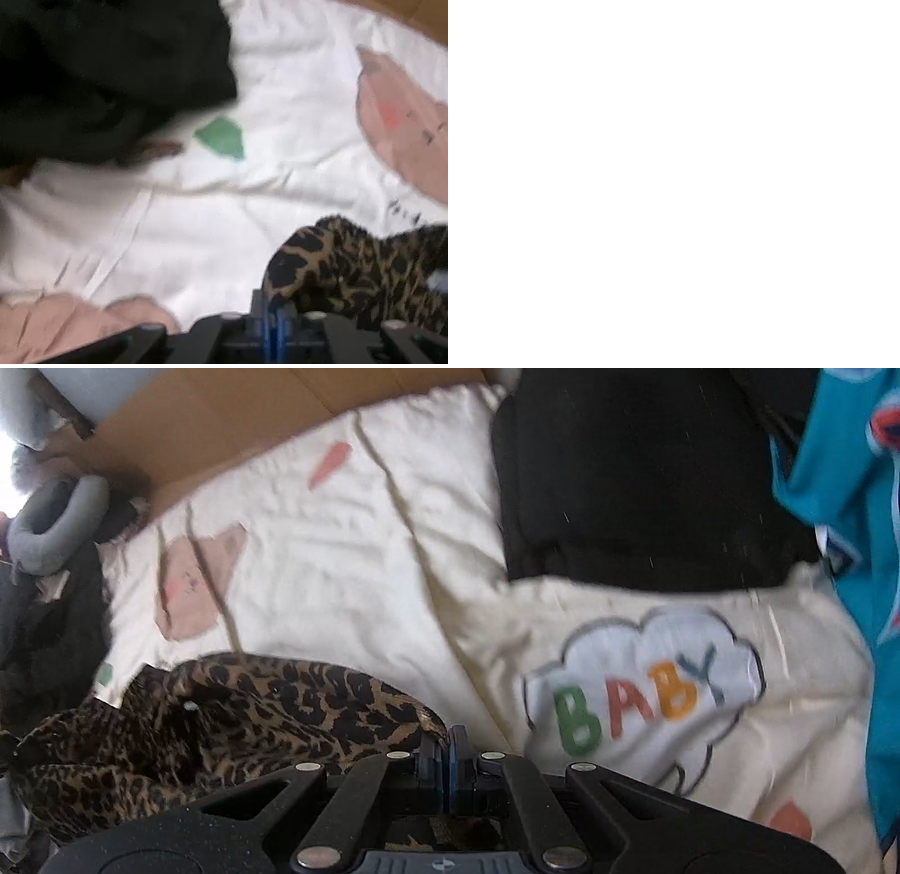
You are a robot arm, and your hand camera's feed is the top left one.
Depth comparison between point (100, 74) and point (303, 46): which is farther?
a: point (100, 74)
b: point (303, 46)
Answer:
b: point (303, 46)
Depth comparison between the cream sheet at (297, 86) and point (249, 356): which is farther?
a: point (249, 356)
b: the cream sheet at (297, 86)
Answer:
b: the cream sheet at (297, 86)
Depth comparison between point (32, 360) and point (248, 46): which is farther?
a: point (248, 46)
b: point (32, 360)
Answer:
a: point (248, 46)
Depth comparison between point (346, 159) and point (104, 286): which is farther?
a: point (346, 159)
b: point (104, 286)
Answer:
a: point (346, 159)
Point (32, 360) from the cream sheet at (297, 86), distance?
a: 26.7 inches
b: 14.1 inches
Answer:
b: 14.1 inches
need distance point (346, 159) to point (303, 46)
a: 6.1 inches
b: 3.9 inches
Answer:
a: 6.1 inches
